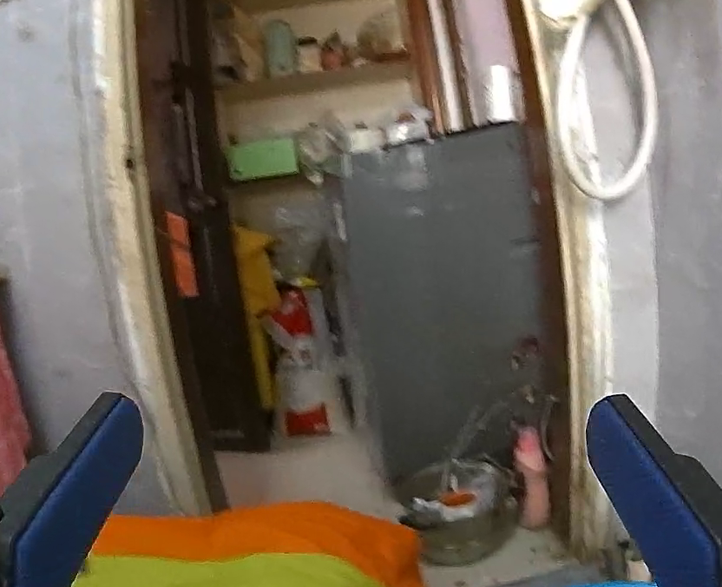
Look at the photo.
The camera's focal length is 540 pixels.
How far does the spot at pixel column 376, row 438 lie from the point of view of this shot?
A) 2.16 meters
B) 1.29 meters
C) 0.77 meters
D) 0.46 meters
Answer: B)
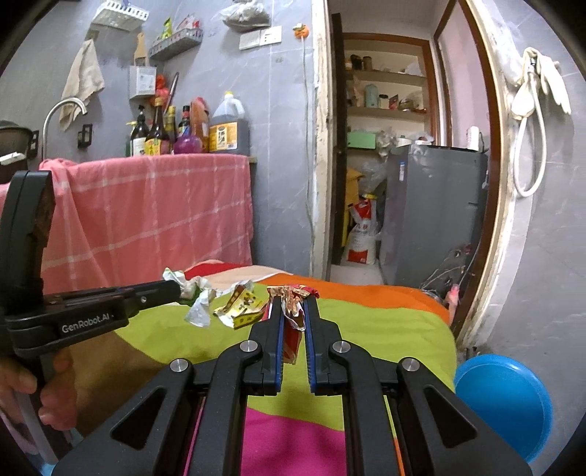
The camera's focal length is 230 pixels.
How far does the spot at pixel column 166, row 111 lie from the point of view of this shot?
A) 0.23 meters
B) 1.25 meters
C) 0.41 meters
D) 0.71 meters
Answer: D)
